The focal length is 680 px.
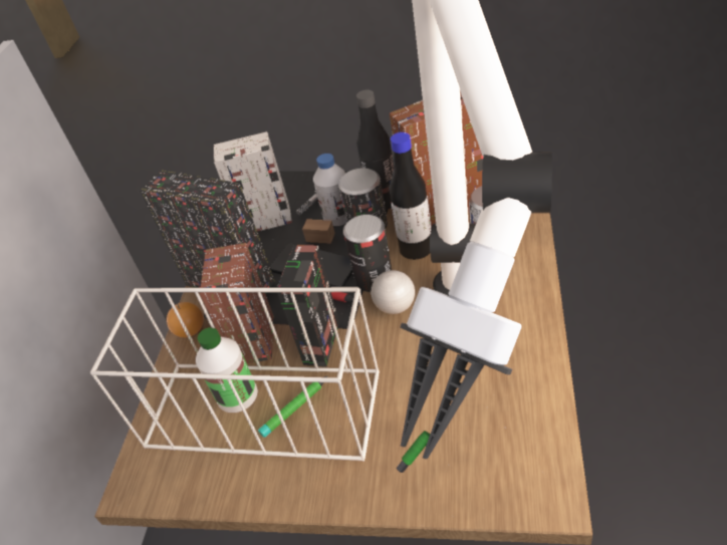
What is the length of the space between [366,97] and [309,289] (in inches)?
15.98

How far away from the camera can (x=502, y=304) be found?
108.0 cm

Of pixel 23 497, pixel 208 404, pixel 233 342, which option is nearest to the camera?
pixel 208 404

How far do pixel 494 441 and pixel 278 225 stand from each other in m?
0.614

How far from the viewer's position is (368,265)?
1.095 metres

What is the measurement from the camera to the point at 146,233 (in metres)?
2.460

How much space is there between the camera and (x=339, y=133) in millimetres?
2725

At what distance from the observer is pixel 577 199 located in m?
2.216

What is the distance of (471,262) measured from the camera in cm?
66.7

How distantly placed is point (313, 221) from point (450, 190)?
1.267 feet

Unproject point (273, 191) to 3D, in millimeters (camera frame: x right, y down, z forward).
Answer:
(-167, -151, 1257)

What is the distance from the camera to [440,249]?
1006 millimetres

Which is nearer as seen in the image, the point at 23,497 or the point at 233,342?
the point at 233,342

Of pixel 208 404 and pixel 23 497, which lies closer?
pixel 208 404

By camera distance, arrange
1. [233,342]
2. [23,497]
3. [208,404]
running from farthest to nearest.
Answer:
1. [23,497]
2. [233,342]
3. [208,404]

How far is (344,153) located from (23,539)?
1.790 metres

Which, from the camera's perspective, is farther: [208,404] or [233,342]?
[233,342]

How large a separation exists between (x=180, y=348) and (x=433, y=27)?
0.658 meters

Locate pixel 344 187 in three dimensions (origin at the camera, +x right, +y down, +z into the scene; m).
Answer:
(-0.032, -0.149, 1.184)

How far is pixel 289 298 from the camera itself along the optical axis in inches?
37.21

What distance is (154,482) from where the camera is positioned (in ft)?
3.107

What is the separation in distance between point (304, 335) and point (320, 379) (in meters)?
0.207

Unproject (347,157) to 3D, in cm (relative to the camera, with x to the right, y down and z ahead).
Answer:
(-6.0, -44.2, 260.0)
